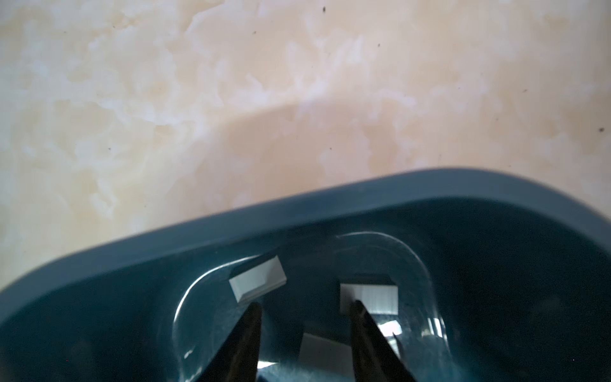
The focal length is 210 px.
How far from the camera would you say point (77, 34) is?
4.6 inches

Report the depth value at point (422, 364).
3.9 inches

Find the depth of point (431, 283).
4.0 inches

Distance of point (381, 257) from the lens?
4.1 inches

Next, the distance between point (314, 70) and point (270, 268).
3.8 inches

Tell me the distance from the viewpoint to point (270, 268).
4.1 inches

